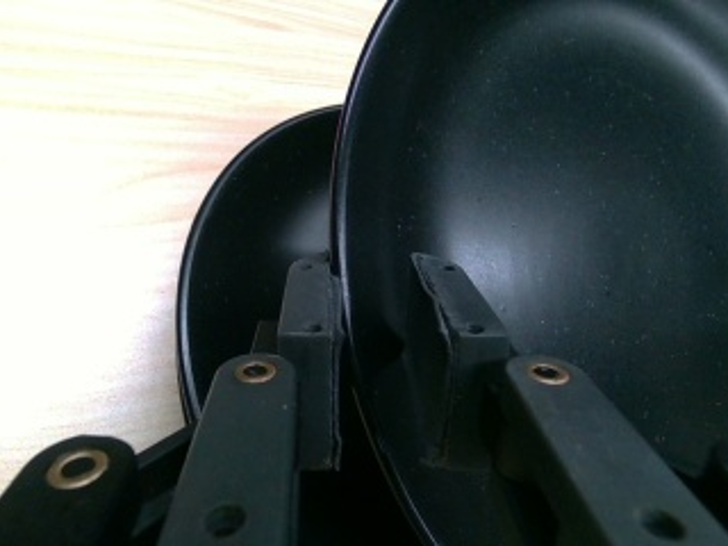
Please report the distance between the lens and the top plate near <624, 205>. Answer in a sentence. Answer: In this image, the depth of the top plate near <624, 205> is roughly 16.9 centimetres.
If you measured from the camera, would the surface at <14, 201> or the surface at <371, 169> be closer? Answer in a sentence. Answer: Out of the surface at <14, 201> and the surface at <371, 169>, closest to the camera is the surface at <371, 169>.
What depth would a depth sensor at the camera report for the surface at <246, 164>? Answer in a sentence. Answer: From where the picture was taken, the surface at <246, 164> is about 16.4 centimetres away.
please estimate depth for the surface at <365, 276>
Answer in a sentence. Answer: The surface at <365, 276> sits 10.7 centimetres from the camera.
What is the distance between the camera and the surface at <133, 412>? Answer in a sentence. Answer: The camera is separated from the surface at <133, 412> by 13.9 centimetres.
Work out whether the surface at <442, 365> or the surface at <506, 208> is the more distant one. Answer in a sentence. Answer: Checking the surface at <442, 365> against the surface at <506, 208>, the farther from the camera turns out to be the surface at <506, 208>.
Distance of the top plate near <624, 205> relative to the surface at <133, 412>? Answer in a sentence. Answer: A straight line from the surface at <133, 412> to the top plate near <624, 205> would be 16.9 centimetres long.
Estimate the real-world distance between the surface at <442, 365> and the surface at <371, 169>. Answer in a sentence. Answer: A straight line from the surface at <442, 365> to the surface at <371, 169> would be 5.5 centimetres long.
